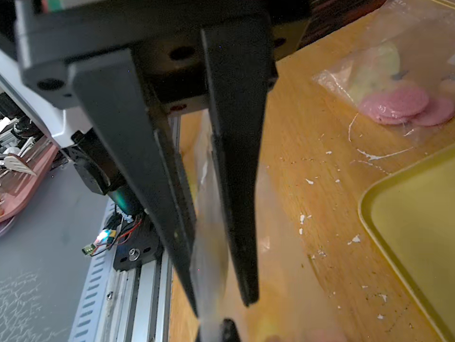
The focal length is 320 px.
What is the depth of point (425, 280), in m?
0.242
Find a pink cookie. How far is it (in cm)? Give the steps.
Pixel: (438, 112)
Edge pixels: (422, 125), (451, 100)
Apparent size = sqrt((451 - 422)^2 + (125 - 100)^2) = 38 px
Real size ≈ 4.2 cm
Distance = focal length * real size / apparent size = 320 * 4.2 / 38 = 35.4 cm
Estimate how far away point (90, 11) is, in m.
0.090
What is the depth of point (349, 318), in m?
0.249
